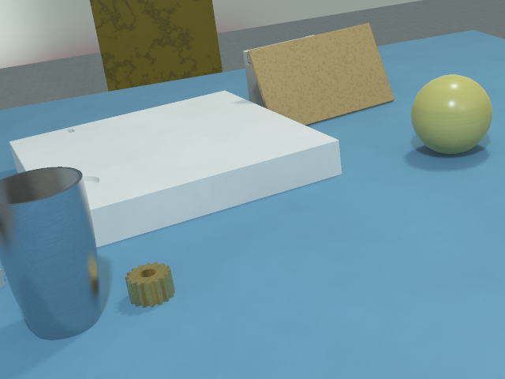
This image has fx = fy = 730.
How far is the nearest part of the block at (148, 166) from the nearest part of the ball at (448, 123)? ~0.06 m
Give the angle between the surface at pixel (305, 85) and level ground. ~65 degrees
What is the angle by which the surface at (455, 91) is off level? ~40 degrees
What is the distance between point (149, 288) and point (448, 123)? ~0.24 m
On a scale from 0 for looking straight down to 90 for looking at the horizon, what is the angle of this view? ~69 degrees
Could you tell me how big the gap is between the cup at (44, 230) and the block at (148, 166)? ~0.06 m
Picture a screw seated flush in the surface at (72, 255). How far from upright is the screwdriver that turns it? ~87 degrees
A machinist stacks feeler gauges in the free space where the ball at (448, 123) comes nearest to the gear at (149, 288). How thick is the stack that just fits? ~0.22 m
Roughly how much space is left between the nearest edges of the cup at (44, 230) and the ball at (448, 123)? ~0.25 m
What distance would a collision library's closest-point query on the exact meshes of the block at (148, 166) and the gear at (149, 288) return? ~0.07 m
